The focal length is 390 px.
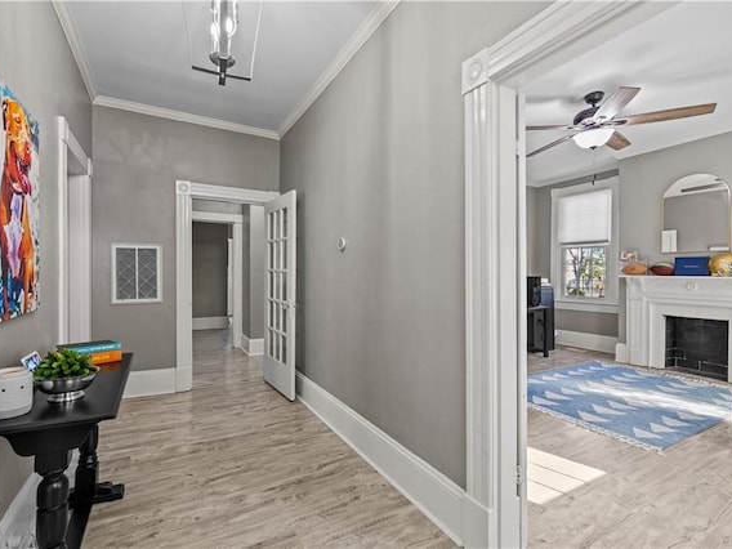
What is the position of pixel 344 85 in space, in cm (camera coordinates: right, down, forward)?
(-16, -144, 300)

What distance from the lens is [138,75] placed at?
328 centimetres

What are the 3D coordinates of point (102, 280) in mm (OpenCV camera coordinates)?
(-2558, 56, 3762)

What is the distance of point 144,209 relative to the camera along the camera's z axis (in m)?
3.92

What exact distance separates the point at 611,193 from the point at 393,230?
5161mm

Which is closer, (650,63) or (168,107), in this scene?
(650,63)

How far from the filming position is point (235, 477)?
2.40 m

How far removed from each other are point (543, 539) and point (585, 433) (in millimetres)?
1450

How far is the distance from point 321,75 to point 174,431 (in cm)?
310

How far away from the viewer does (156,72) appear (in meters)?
3.25

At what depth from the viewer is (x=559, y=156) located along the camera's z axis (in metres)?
5.52

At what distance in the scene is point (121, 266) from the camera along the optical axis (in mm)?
3836

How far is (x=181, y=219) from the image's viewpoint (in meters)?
4.05

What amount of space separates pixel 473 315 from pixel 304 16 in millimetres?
2169

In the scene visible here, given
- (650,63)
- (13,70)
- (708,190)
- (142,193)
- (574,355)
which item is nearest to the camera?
(13,70)

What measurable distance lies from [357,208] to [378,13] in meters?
1.21

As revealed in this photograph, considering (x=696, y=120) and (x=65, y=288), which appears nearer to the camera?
(x=65, y=288)

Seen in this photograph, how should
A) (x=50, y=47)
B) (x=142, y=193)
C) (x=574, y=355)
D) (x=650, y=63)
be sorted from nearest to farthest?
1. (x=50, y=47)
2. (x=650, y=63)
3. (x=142, y=193)
4. (x=574, y=355)

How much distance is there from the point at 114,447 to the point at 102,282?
67.4 inches

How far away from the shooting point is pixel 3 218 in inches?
62.1

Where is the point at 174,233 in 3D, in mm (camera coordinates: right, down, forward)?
(-1991, -421, 4047)

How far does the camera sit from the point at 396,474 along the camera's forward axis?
91.0 inches
